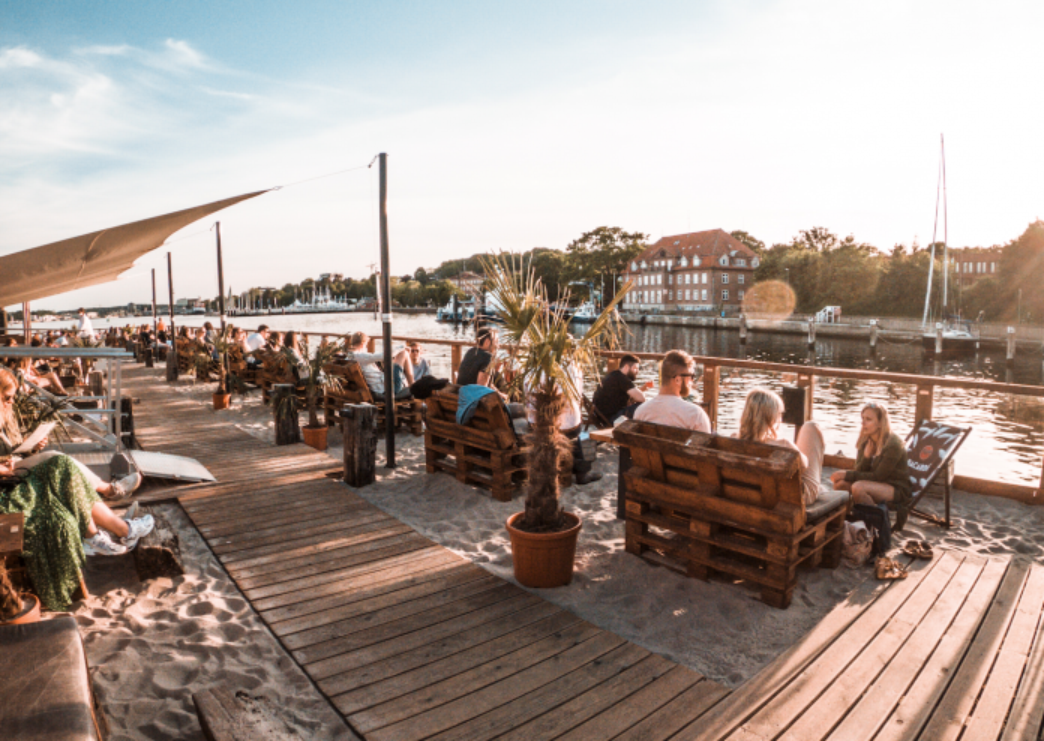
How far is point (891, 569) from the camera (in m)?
3.795
